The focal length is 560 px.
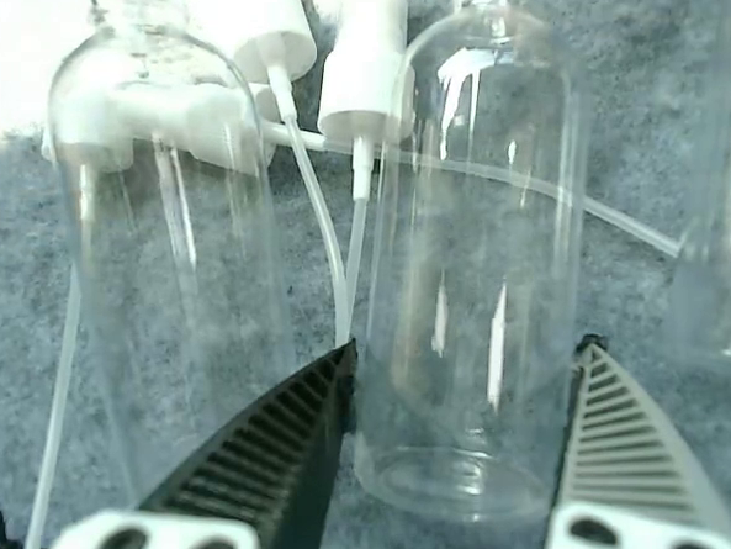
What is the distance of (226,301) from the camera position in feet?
0.51

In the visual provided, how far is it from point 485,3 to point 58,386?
160 millimetres

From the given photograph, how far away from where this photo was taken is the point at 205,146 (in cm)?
14.9

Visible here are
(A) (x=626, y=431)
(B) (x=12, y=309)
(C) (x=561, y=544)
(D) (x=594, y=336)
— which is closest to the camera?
(C) (x=561, y=544)

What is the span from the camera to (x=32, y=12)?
0.606 ft

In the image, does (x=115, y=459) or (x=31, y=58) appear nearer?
(x=115, y=459)

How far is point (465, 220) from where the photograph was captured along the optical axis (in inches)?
5.10

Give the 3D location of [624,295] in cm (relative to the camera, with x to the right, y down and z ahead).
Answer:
(6.0, 0.5, 12.8)

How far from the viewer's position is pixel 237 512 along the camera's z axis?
83 mm

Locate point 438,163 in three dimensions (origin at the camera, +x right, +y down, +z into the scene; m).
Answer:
(0.017, -0.026, 0.132)

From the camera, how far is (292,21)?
143mm

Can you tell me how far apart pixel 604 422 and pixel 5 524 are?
17.1 cm

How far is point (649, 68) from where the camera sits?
13.2 cm

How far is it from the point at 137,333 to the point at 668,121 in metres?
0.15

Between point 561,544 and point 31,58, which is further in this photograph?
point 31,58

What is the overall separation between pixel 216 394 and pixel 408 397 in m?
0.06

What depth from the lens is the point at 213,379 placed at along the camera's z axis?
153 mm

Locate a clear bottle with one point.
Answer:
(473, 231)
